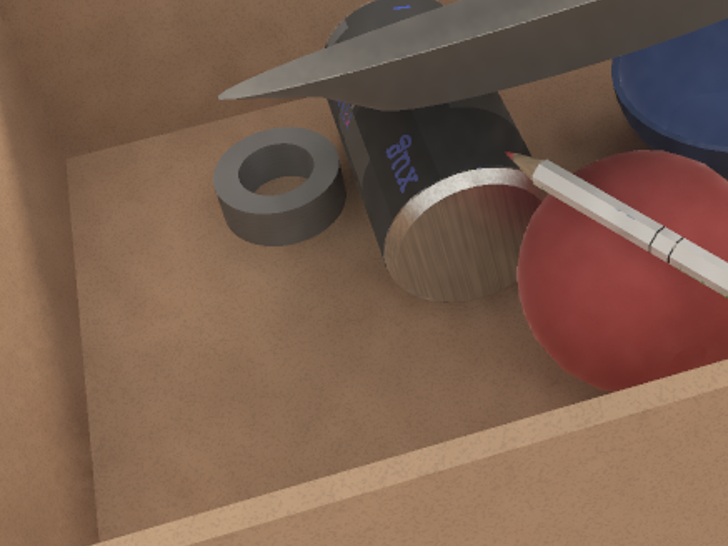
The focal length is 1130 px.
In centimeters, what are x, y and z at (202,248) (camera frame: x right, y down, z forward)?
(-6.7, -1.0, 47.4)

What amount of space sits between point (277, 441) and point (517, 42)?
192 mm

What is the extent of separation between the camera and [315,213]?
0.462 meters

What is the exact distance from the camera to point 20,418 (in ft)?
1.094

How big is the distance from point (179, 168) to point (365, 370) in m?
0.150

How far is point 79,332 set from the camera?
17.67 inches

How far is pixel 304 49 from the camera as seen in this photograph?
51.4cm

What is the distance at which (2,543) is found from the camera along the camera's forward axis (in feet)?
0.938

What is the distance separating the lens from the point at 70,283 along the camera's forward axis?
0.459m

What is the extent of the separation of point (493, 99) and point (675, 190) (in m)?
0.105

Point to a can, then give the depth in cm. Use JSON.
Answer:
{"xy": [437, 178], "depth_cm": 38.8}

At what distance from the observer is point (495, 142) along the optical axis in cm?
40.0

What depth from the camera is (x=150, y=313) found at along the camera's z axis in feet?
1.487

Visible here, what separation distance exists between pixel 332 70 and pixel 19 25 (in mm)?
156

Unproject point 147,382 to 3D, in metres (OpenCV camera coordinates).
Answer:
(-0.082, 0.041, 0.430)

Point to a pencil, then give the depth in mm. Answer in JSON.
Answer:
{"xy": [650, 235], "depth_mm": 328}
